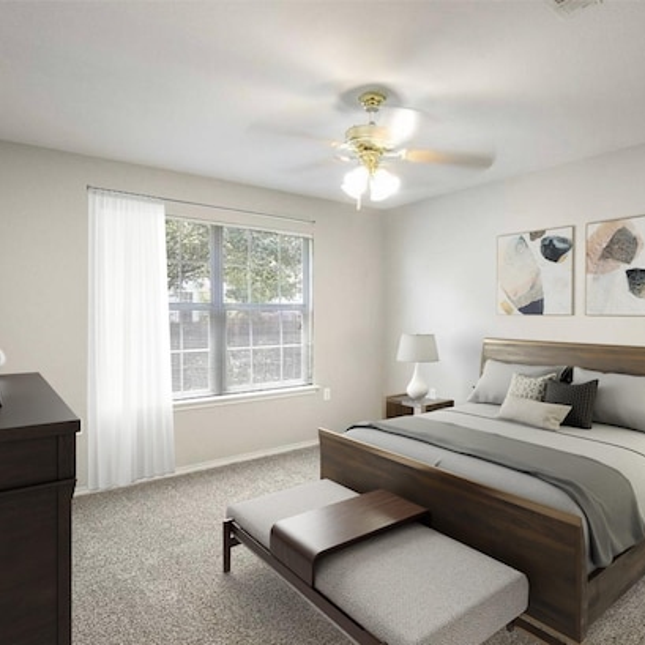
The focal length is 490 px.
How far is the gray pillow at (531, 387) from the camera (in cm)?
343.8
